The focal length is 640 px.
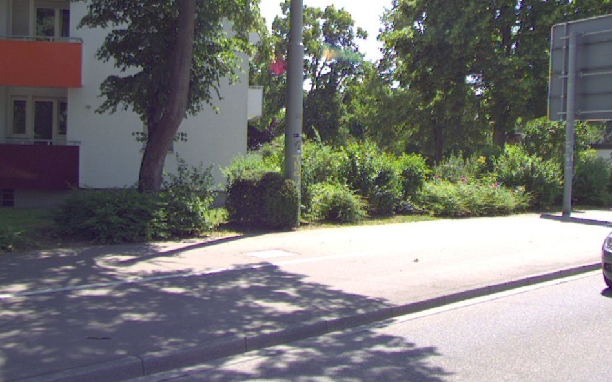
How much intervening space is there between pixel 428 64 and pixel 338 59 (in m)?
16.0

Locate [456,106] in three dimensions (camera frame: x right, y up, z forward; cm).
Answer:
(828, 454, 3656)

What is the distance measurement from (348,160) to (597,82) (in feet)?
29.0

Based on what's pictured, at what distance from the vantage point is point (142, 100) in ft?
37.9

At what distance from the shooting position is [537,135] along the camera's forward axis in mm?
22833

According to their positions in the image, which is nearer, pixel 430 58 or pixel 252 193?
pixel 252 193

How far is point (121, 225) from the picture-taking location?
1026 cm

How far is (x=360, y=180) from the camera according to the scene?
15959 mm

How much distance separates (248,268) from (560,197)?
17.5m

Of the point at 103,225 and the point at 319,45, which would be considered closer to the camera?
the point at 103,225

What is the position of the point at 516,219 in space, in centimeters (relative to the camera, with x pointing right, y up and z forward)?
(529, -67, 1686)

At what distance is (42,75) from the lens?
16.2m

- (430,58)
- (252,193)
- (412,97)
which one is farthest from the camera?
(412,97)

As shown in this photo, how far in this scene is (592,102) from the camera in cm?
2007

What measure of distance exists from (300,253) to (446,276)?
2.21m

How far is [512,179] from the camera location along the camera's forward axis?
20.7 m

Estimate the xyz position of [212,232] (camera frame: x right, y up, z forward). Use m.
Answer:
(-1.67, -0.72, 11.35)

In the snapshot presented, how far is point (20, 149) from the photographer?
16181mm

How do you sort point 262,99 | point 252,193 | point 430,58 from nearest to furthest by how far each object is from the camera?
point 252,193 < point 262,99 < point 430,58

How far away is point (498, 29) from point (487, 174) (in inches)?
438

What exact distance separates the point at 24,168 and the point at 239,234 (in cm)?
809

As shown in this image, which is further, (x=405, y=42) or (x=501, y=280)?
(x=405, y=42)

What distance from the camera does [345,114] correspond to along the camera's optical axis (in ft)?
174
